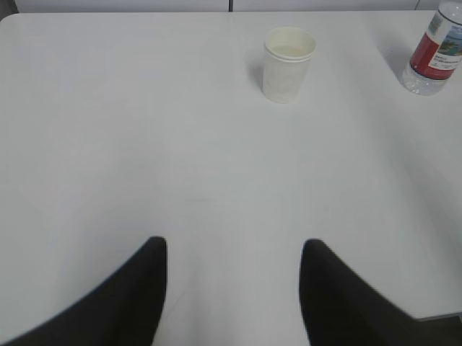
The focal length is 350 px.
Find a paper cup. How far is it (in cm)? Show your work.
Position in the image: (289, 46)
Edges: (270, 99), (296, 27)
Size in pixels = sqrt((296 - 270)**2 + (99 - 27)**2) = 77 px
Actual size ~ 10.4 cm
Distance from the camera = focal length * actual size / size in pixels = 350 * 10.4 / 77 = 47.3 cm
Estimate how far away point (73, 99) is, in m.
0.499
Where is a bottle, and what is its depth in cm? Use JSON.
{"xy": [437, 57], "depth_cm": 49.4}
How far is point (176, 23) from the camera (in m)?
0.643
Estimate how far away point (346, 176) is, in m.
0.438
